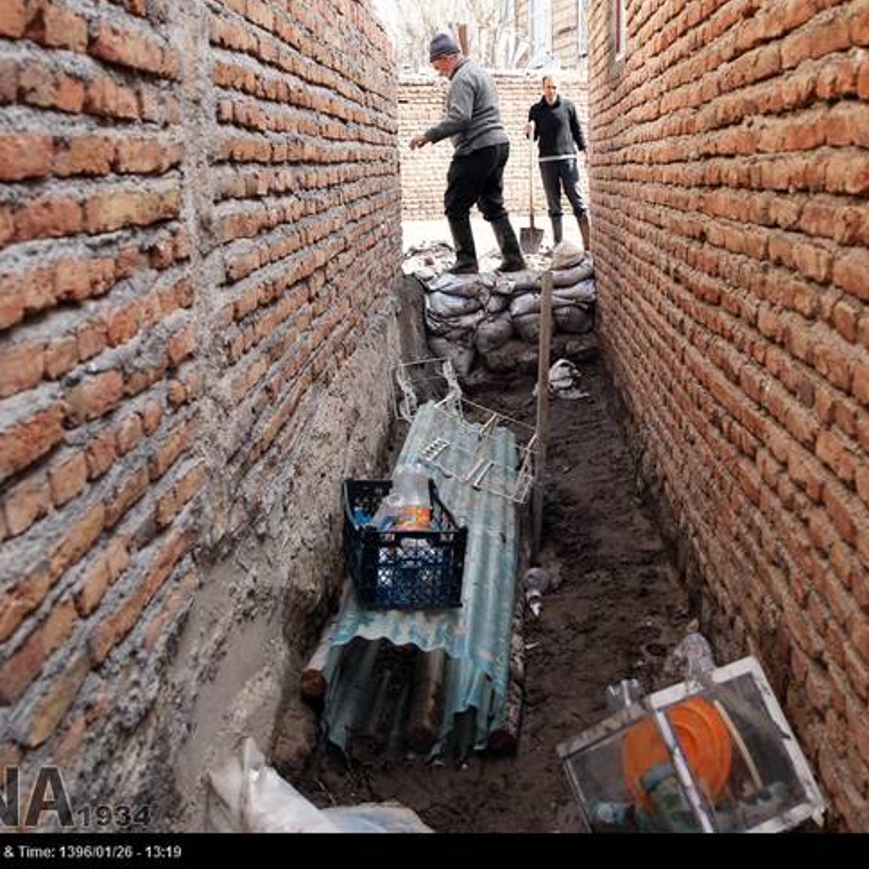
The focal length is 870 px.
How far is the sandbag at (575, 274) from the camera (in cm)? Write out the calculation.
Opposite edges: (552, 278), (594, 267)
Physical size ≈ 38.1 cm
Size in pixels = √((594 − 552)² + (278 − 267)²) = 43 px
Depth = focal length × physical size / size in pixels = 870 × 38.1 / 43 = 770.9 cm
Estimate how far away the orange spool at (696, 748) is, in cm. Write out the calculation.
Opposite edges: (708, 698), (708, 802)
Physical size ≈ 25.9 cm
Size in pixels = 802 − 698 = 104 px
Depth = focal length × physical size / size in pixels = 870 × 25.9 / 104 = 216.7 cm
